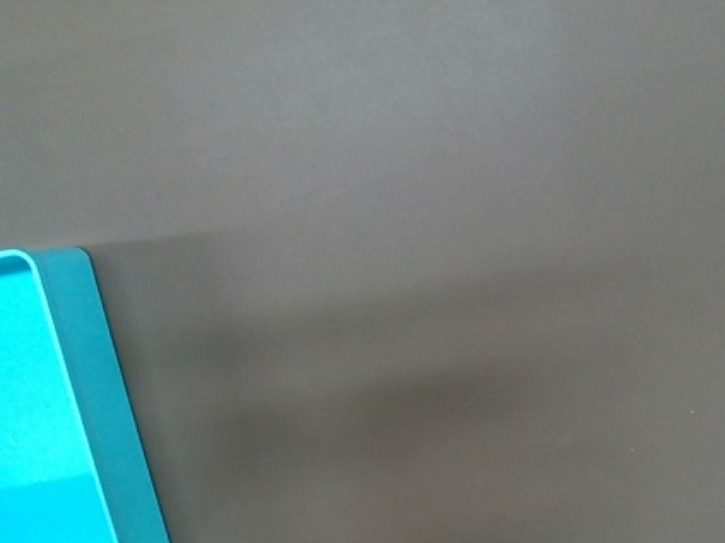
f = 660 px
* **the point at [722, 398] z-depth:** 546 mm.
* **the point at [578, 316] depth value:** 539 mm.
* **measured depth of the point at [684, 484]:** 558 mm.
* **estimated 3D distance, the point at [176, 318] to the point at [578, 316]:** 330 mm.
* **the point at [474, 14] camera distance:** 509 mm.
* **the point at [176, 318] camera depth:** 547 mm.
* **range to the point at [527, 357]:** 545 mm.
